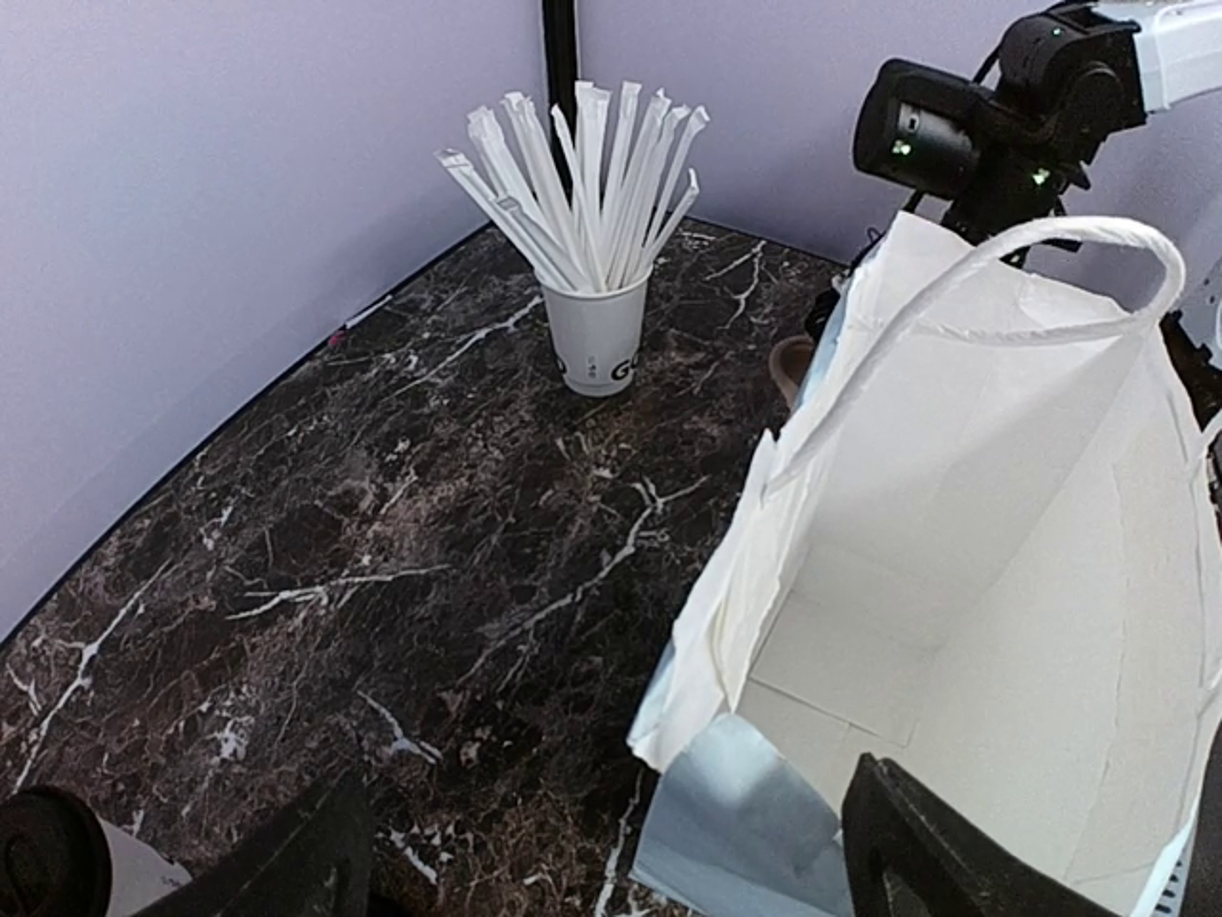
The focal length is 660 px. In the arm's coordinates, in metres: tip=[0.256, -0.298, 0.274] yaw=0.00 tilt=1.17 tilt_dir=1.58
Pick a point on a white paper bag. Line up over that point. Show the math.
White paper bag: at (961, 581)
Spot straight below the gripper: (620, 912)
Error right in the picture ≈ 0.190 m
Error up in the picture ≈ 0.144 m
Picture right, in the arm's axes = (cos(yaw), sin(yaw)) = (cos(0.00), sin(0.00)) = (1.000, 0.000)
Picture up, in the arm's axes = (-sin(yaw), cos(yaw)) = (0.000, 1.000)
Move = error right × picture right + error up × picture up = 0.190 × (1.000, 0.000) + 0.144 × (0.000, 1.000) = (0.190, 0.144) m
Goal = tip + move = (0.256, -0.298) + (0.190, 0.144) = (0.446, -0.154) m
Length of the move = √(0.190² + 0.144²) = 0.238 m
Lined up to begin with (within 0.02 m)? 0.238 ≥ 0.02, so no
